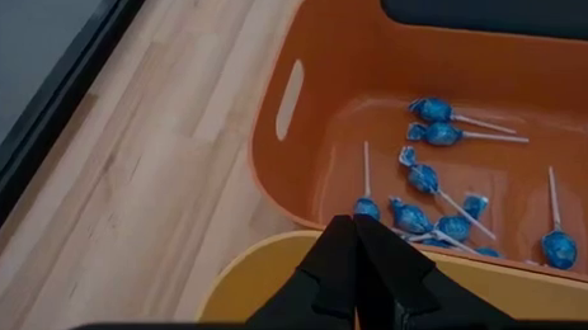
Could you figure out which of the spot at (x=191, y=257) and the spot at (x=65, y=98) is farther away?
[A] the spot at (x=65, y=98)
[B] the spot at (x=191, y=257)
[A] the spot at (x=65, y=98)
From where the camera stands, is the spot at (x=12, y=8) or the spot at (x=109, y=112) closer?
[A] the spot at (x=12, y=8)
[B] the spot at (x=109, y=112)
[B] the spot at (x=109, y=112)
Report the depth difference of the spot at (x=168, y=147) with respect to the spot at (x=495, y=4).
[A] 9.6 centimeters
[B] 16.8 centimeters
[A] 9.6 centimeters
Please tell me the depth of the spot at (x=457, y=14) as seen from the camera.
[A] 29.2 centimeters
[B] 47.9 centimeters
[A] 29.2 centimeters
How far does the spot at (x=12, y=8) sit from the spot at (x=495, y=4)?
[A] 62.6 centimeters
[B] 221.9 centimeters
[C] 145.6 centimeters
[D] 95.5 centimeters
[B] 221.9 centimeters
